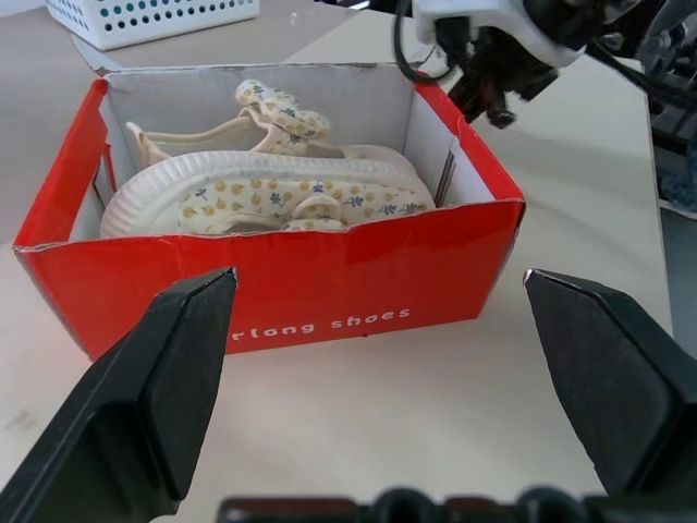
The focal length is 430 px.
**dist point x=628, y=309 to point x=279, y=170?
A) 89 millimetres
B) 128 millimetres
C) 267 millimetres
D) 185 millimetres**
D) 185 millimetres

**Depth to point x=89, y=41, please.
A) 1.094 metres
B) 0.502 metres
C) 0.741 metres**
B) 0.502 metres

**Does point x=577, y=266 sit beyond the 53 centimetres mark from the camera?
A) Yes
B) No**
B) No

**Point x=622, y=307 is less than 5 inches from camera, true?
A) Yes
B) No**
A) Yes

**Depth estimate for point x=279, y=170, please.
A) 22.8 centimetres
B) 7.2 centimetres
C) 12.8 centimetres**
A) 22.8 centimetres

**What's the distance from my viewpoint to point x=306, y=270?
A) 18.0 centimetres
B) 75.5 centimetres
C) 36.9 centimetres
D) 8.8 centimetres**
A) 18.0 centimetres

